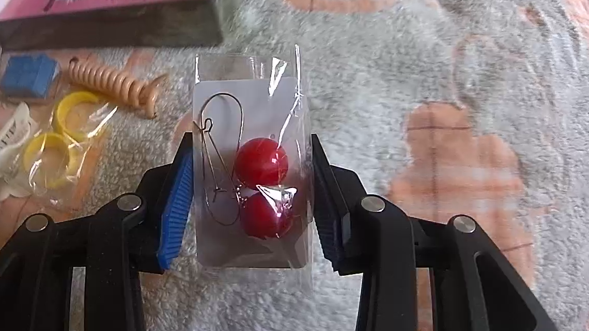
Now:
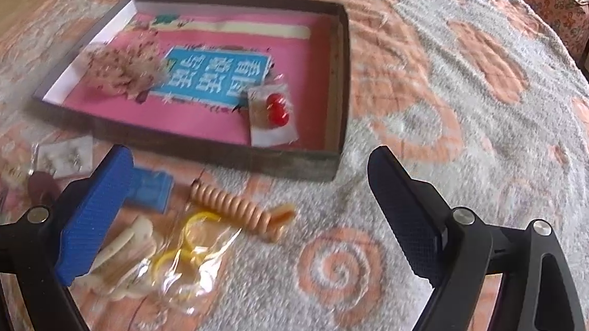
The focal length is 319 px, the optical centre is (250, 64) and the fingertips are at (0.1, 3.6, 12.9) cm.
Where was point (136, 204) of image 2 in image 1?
[17, 92]
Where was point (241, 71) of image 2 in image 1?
out of view
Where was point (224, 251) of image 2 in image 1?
[98, 132]
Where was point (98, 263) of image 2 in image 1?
out of view
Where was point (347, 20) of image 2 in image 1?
out of view
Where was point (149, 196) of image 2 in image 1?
[27, 81]
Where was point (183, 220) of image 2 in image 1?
[58, 102]
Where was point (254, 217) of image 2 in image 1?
[124, 87]
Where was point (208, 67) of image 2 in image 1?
out of view
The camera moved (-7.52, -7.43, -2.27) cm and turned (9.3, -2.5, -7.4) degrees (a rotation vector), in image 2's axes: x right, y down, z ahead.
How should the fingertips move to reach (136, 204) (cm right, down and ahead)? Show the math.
Match in image 1: (17, 92)
Lens distortion: too large to triangulate
Depth by eye ≈ 20.8 cm
Right of the camera ≈ -8.4 cm
Down from the camera ≈ 10.4 cm
Offset = (right, down, depth) − fingertips = (-8.4, 10.4, 20.8) − (0.1, 3.6, 12.9) = (-8.5, 6.8, 7.9) cm
Is that point where the fingertips would close? no
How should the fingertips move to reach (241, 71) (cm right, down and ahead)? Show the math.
Match in image 1: out of view, so can't triangulate
Depth by eye ≈ 33.8 cm
Right of the camera = (x − centre x) × depth / focal length = (241 − 250) × 33.8 / 319 = -1.0 cm
Down from the camera = (y − centre y) × depth / focal length = (71 − 64) × 33.8 / 319 = 0.7 cm
Offset = (right, down, depth) − fingertips = (-1.0, 0.7, 33.8) − (0.1, 3.6, 12.9) = (-1.1, -2.9, 20.9) cm
Is that point where the fingertips would close? no
